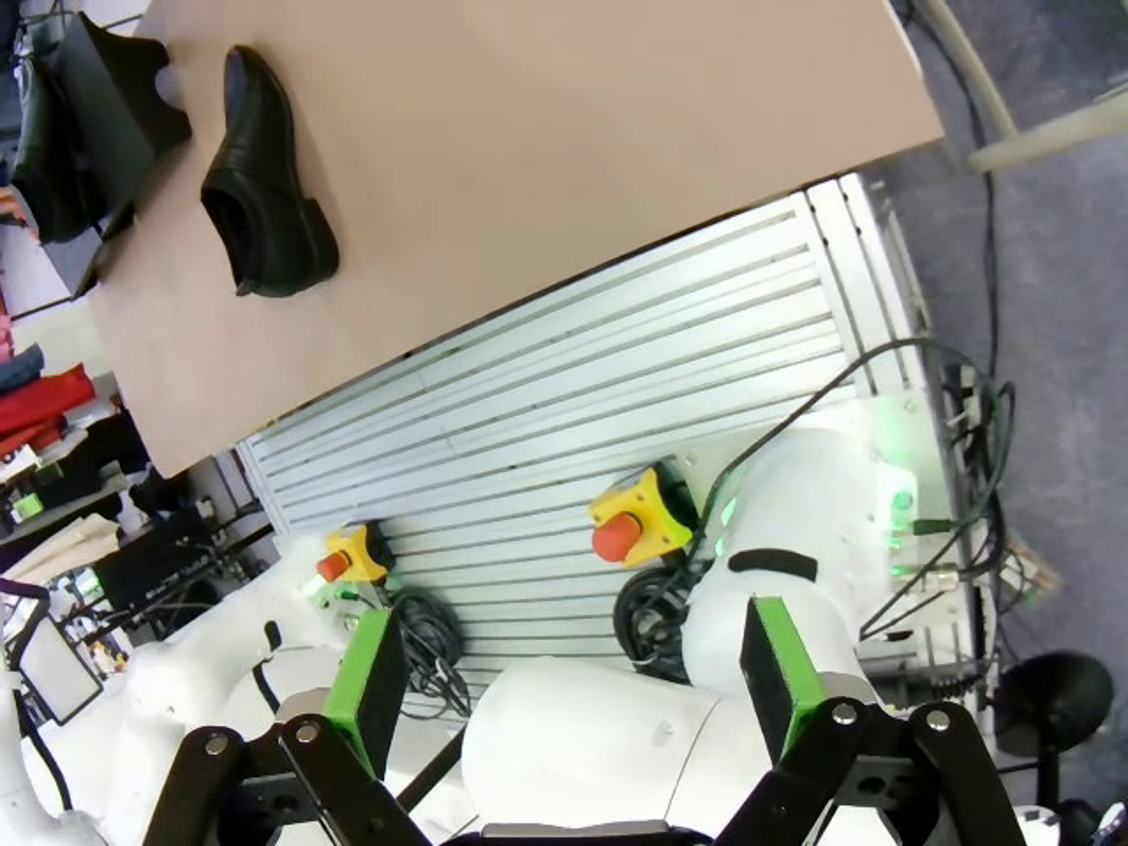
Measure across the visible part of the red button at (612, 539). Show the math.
Physical size ≈ 4.8 cm
Opposite edges: (598, 554), (634, 518)
Apparent size = sqrt((634 - 598)^2 + (554 - 518)^2) = 51 px
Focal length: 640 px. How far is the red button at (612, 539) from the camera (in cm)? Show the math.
Depth = focal length * physical size / apparent size = 640 * 4.8 / 51 = 60.2 cm
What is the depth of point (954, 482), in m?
0.498
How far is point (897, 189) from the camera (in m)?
1.029
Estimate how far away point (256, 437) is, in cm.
101.7
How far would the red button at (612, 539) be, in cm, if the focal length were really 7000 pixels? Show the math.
Depth = focal length * physical size / apparent size = 7000 * 4.8 / 51 = 658.8 cm
